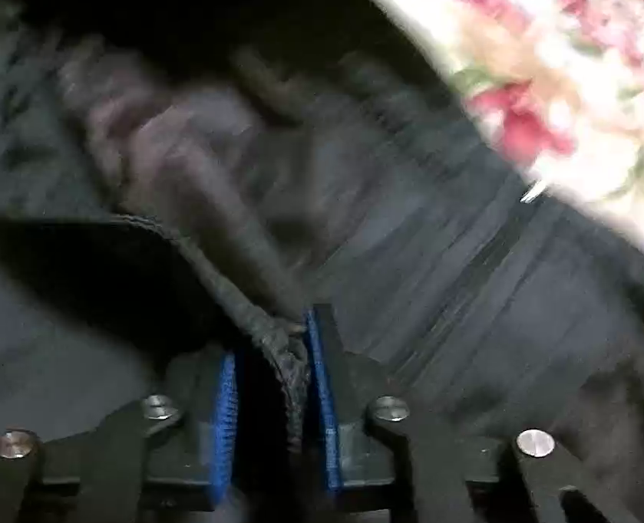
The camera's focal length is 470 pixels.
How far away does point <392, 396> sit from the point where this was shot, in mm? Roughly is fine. 86 millimeters
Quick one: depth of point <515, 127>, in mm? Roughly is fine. 277 millimeters
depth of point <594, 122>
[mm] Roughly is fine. 331 millimeters
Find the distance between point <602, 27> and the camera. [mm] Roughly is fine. 529 millimeters
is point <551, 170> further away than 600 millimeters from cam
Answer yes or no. no
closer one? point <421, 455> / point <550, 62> point <421, 455>
